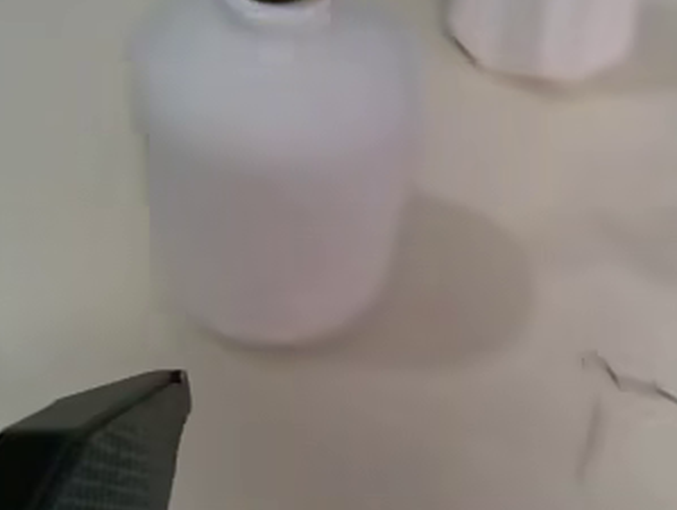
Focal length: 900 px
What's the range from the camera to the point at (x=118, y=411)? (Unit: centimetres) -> 8.4
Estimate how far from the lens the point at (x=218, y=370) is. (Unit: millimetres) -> 255
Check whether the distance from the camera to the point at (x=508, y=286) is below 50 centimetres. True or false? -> True
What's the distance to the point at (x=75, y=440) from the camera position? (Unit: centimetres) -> 7.5
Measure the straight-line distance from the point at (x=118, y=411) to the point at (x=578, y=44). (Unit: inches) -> 11.3
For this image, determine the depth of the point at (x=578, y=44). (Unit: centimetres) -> 33.3
